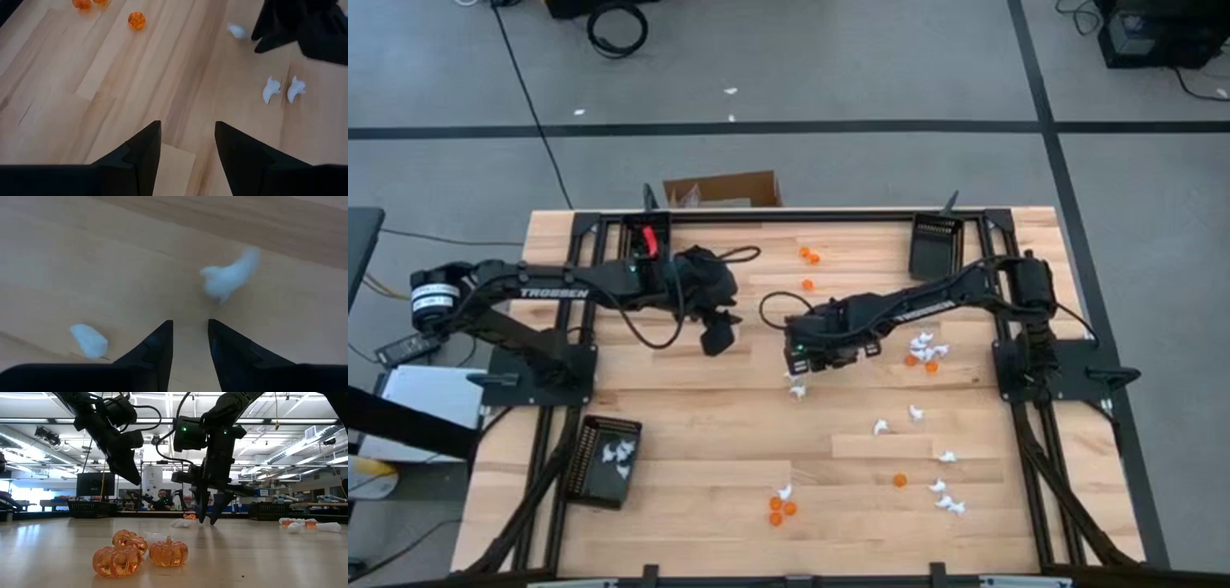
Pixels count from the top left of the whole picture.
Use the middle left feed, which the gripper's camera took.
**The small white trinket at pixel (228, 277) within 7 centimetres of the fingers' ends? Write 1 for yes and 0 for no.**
1

